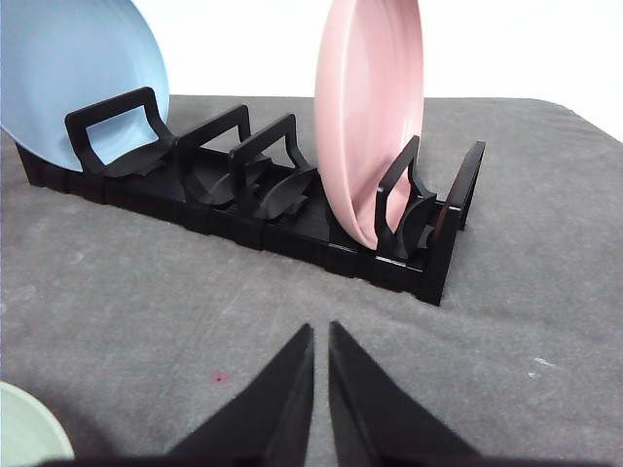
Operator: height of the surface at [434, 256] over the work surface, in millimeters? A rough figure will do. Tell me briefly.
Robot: Its height is 38 millimeters.
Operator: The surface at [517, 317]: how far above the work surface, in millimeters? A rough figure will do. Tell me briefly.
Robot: It's 0 millimeters up.
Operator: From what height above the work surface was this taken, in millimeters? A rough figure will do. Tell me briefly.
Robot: The camera is at 209 millimeters.
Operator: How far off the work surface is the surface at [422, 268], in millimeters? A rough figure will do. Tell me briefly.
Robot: It's 21 millimeters up.
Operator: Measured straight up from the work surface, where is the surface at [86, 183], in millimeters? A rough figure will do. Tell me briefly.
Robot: It's 16 millimeters up.
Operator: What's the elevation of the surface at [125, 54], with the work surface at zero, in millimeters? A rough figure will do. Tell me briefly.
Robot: It's 100 millimeters up.
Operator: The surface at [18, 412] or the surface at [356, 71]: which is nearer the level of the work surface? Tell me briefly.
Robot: The surface at [18, 412] is lower.
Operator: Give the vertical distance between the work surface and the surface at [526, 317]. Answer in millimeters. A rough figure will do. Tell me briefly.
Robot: Its height is 0 millimeters.
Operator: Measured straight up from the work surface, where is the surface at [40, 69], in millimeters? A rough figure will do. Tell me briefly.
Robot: Its height is 103 millimeters.
